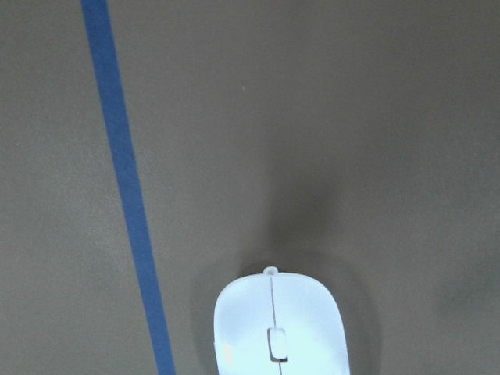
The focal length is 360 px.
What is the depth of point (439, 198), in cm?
14.6
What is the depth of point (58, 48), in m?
0.139
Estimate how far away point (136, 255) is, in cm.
17.4
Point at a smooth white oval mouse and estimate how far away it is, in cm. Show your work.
Pixel: (278, 326)
Edge pixels: (214, 321), (341, 321)
Span in pixels = 341 - 214 = 127 px
True span ≈ 5.5 cm
Distance = focal length × true span / span in pixels = 360 × 5.5 / 127 = 15.6 cm
